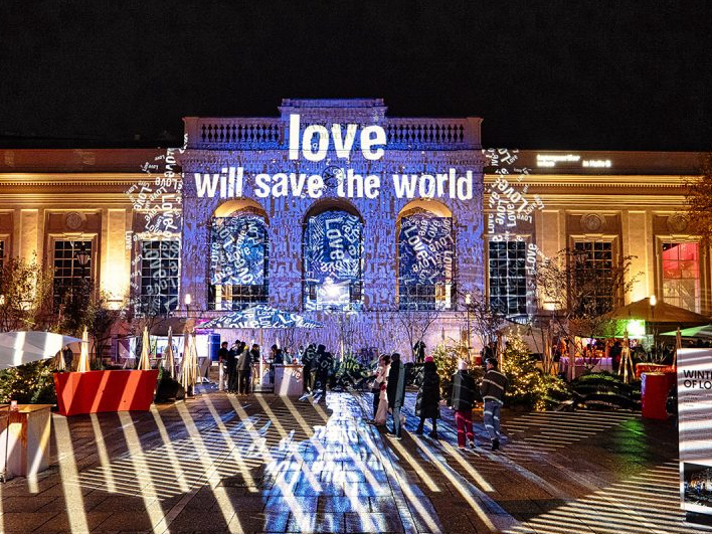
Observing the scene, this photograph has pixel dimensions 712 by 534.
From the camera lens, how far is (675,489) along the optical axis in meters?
8.54

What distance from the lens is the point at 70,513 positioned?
7.21 m

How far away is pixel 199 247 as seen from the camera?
28273 mm

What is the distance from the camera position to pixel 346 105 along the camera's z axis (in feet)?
93.7

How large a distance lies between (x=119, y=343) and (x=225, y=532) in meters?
23.6

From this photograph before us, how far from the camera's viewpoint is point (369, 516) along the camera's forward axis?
7135 mm

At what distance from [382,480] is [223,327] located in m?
13.5

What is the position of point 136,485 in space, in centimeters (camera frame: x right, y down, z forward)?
(-255, 253, 849)

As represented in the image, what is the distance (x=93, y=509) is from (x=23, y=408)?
2533 millimetres

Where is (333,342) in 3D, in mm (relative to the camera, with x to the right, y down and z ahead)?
(-836, 2783, 27060)

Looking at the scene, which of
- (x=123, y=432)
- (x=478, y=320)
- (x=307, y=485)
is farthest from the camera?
(x=478, y=320)

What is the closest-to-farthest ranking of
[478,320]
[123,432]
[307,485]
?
[307,485]
[123,432]
[478,320]

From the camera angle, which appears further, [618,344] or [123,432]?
[618,344]

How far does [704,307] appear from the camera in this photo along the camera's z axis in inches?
1179

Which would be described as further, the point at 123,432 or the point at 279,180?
the point at 279,180

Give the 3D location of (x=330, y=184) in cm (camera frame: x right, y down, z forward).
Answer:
(-100, -320, 2845)

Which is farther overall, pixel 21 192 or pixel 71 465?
pixel 21 192

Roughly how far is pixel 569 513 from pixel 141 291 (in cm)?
2498

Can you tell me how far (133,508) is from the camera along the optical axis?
7.40 metres

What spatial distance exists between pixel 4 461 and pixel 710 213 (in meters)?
22.4

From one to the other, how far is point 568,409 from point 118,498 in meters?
11.6

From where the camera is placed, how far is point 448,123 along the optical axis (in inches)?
1146

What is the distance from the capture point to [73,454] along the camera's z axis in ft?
34.9
